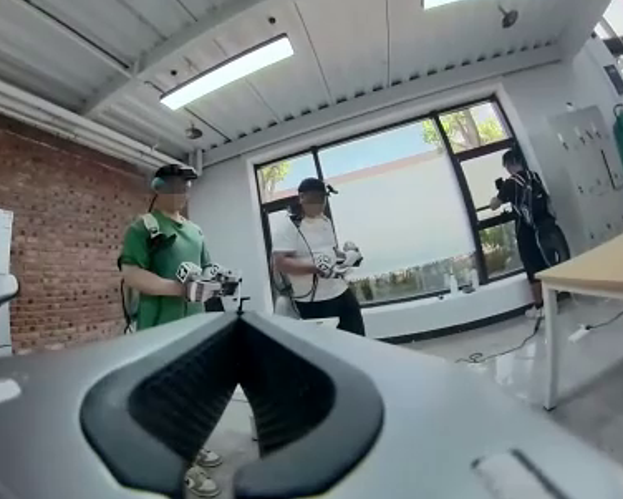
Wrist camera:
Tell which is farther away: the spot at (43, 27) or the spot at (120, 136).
the spot at (120, 136)

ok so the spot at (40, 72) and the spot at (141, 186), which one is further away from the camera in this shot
the spot at (141, 186)

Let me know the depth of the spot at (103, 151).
~1.95m

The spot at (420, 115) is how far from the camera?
~2.88m

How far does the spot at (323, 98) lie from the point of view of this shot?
~2.63m

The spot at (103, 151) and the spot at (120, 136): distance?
~0.38m

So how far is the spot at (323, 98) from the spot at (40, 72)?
~2.98m

